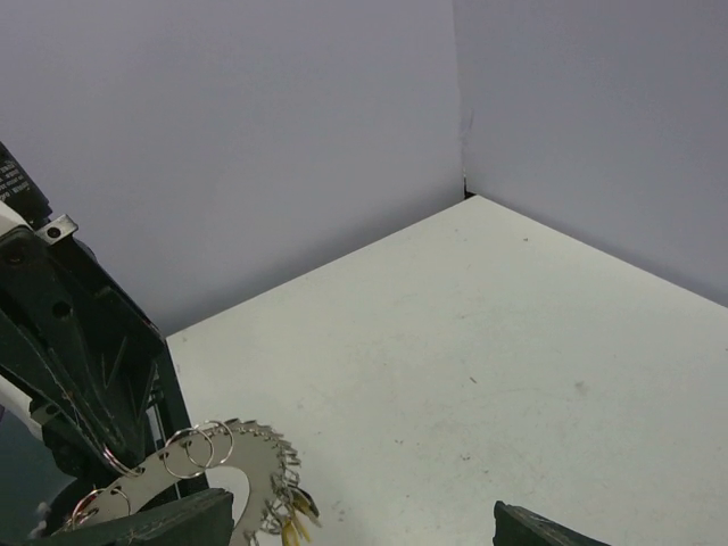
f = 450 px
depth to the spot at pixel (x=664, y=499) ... 41.7 cm
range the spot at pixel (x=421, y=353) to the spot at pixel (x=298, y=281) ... 29.8 cm
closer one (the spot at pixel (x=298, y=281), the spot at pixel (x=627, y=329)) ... The spot at pixel (x=627, y=329)
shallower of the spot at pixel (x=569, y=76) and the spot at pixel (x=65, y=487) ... The spot at pixel (x=65, y=487)
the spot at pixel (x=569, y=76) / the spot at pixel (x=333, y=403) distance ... 60.0 cm
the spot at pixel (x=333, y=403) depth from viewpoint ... 58.4 cm
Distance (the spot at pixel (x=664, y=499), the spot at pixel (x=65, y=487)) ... 67.1 cm
